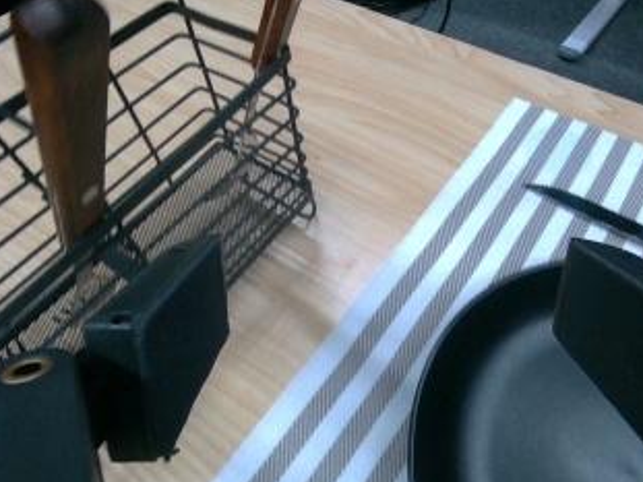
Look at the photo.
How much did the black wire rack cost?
Can't tell from the photo.
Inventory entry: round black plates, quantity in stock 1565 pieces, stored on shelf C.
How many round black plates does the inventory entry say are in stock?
The entry lists 1565 pieces in stock.
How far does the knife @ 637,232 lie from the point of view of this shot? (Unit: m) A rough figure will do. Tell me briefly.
Estimated at 0.27 meters.
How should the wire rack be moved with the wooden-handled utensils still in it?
Lift slowly and keep it level.
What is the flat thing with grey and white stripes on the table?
It is a striped cloth-like mat.
